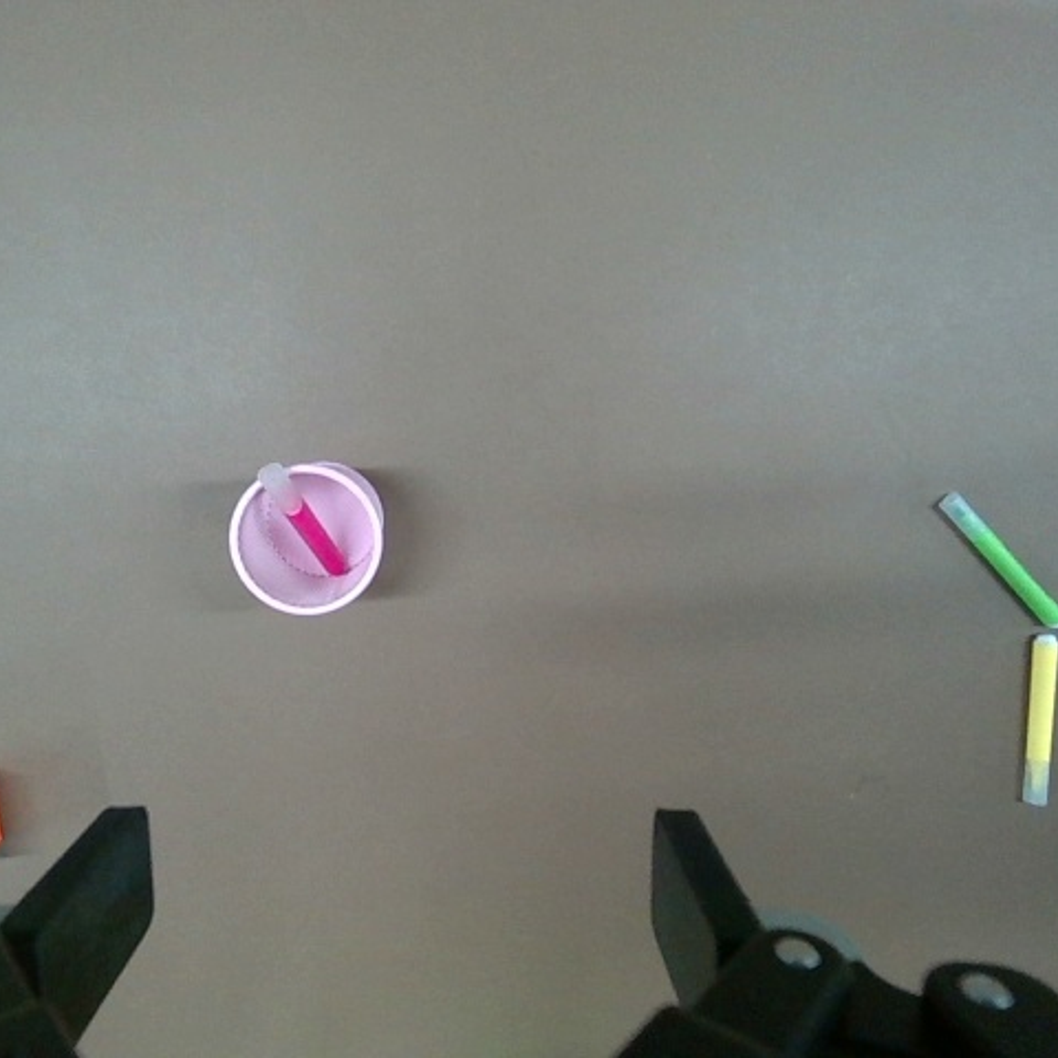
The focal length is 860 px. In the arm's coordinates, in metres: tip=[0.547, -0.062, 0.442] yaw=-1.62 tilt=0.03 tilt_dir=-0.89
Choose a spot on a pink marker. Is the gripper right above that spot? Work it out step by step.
Pink marker: at (276, 479)
Going straight down, the gripper lands at: (429, 583)
Error right in the picture ≈ -0.085 m
Error up in the picture ≈ 0.075 m
Picture right, in the arm's axes = (cos(yaw), sin(yaw)) = (cos(-1.62), sin(-1.62)) = (-0.049, -0.999)
Picture up, in the arm's axes = (-sin(yaw), cos(yaw)) = (0.999, -0.049)
Move = error right × picture right + error up × picture up = -0.085 × (-0.049, -0.999) + 0.075 × (0.999, -0.049) = (0.079, 0.081) m
Goal = tip + move = (0.547, -0.062) + (0.079, 0.081) = (0.626, 0.019) m
Distance to move = √(0.079² + 0.081²) = 0.113 m
Lined up (within 0.02 m)? 0.113 ≥ 0.02, so no
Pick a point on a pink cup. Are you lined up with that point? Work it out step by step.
Pink cup: at (276, 563)
Going straight down, the gripper lands at: (429, 583)
Error right in the picture ≈ -0.102 m
Error up in the picture ≈ 0.019 m
Picture right, in the arm's axes = (cos(yaw), sin(yaw)) = (cos(-1.62), sin(-1.62)) = (-0.049, -0.999)
Picture up, in the arm's axes = (-sin(yaw), cos(yaw)) = (0.999, -0.049)
Move = error right × picture right + error up × picture up = -0.102 × (-0.049, -0.999) + 0.019 × (0.999, -0.049) = (0.024, 0.101) m
Goal = tip + move = (0.547, -0.062) + (0.024, 0.101) = (0.571, 0.039) m
Distance to move = √(0.024² + 0.101²) = 0.104 m
Lined up (within 0.02 m)? 0.104 ≥ 0.02, so no
